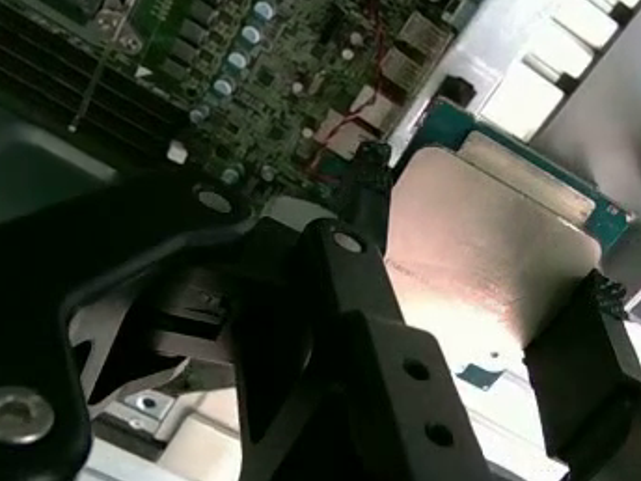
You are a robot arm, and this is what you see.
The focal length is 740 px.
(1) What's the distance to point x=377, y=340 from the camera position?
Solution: 9 cm.
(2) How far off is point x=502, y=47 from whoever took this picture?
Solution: 19 cm.
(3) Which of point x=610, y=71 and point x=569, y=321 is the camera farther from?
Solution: Point x=610, y=71.
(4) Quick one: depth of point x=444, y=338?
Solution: 15 cm.
